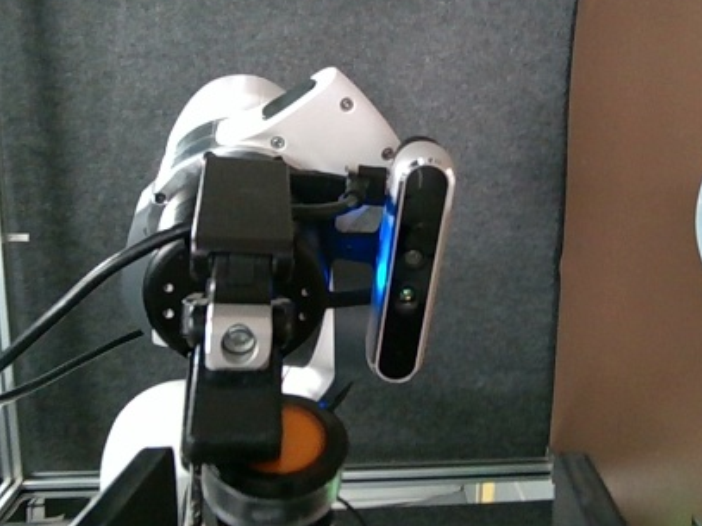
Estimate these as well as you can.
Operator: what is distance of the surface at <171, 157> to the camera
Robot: 0.41 metres.
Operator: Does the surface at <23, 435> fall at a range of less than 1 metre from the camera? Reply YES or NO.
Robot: NO.
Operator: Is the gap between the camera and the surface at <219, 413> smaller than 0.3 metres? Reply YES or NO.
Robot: YES.
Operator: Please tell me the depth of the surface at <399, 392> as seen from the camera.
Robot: 1.54 metres.
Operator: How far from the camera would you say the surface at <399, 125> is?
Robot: 1.41 metres.
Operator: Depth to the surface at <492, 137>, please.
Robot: 1.41 metres.
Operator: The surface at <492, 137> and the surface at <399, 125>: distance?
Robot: 0.20 metres.
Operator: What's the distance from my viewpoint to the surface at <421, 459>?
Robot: 1.57 metres.
